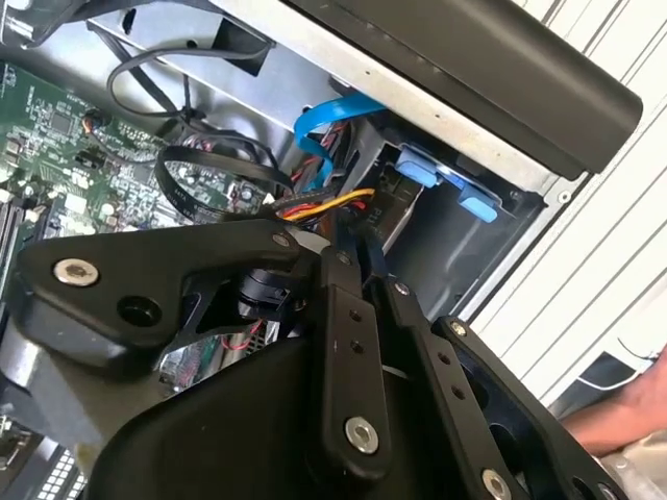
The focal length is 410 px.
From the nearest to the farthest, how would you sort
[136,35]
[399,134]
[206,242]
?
[206,242], [399,134], [136,35]

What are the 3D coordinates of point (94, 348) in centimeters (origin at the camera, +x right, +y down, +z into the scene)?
(-3.7, 1.5, 6.3)

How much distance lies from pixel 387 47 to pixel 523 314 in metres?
0.34

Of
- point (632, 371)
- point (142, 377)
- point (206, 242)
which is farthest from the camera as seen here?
point (632, 371)

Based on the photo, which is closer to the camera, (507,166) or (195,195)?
(507,166)

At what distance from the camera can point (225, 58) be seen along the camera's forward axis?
190 millimetres

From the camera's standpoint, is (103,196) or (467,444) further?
(103,196)

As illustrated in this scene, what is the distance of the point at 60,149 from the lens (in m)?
0.28

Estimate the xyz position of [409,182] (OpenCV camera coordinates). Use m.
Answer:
(0.032, -0.028, 0.171)

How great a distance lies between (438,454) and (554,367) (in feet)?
1.44

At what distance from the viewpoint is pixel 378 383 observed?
0.250 feet

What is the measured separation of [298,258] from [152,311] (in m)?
0.05

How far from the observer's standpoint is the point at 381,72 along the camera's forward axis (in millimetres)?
135

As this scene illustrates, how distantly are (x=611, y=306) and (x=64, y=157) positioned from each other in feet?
1.63

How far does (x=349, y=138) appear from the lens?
205mm

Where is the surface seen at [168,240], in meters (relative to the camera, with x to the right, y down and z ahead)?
(-0.035, -0.002, 0.087)

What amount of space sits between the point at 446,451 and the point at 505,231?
13.3 cm

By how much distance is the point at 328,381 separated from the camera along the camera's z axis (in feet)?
0.23

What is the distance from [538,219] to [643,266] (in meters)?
0.31

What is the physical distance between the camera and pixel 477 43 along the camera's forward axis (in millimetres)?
133

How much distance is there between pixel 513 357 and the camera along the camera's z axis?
16.79 inches

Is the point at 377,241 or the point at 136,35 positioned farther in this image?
the point at 136,35

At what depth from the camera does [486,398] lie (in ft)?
0.33
